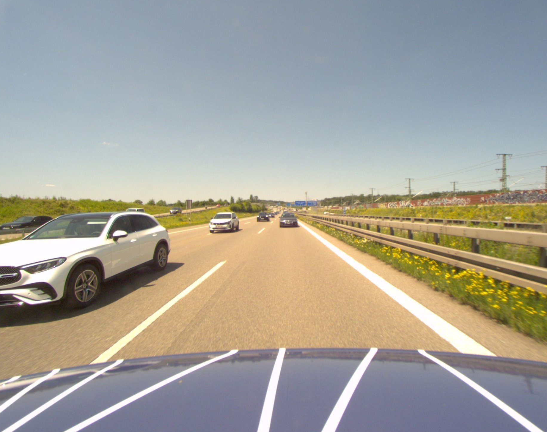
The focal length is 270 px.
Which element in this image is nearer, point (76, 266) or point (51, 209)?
point (76, 266)

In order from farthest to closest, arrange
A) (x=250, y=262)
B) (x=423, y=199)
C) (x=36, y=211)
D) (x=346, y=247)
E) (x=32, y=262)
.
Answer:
(x=423, y=199) > (x=36, y=211) > (x=346, y=247) > (x=250, y=262) > (x=32, y=262)

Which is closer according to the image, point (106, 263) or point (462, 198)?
point (106, 263)

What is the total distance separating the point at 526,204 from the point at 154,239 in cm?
5428

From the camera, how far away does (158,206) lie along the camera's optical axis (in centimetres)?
7809

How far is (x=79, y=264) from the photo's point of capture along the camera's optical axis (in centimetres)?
464

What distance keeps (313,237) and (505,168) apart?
62.0m

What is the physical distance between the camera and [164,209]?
78.3 meters

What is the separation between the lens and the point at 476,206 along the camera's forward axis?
49.1 m

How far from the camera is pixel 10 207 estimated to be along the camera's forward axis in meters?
33.3

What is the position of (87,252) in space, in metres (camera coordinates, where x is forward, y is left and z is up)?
(4.97, 3.31, -0.65)

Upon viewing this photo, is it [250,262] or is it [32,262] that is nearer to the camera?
[32,262]

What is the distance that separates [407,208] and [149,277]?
8105 cm

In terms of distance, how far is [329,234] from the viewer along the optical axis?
17.1 metres

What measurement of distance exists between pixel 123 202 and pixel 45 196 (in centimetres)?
1895

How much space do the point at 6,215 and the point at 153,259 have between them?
36381mm

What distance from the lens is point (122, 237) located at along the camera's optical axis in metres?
6.36

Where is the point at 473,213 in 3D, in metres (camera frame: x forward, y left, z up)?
(47.02, -35.87, 0.49)

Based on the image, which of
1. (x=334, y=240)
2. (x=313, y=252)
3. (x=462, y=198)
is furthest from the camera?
(x=462, y=198)

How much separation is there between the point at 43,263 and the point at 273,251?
782cm

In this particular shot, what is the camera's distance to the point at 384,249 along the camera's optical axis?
9369 millimetres

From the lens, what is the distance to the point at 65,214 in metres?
40.7

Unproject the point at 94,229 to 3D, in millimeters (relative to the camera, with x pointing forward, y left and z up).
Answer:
(5983, 3844, -292)
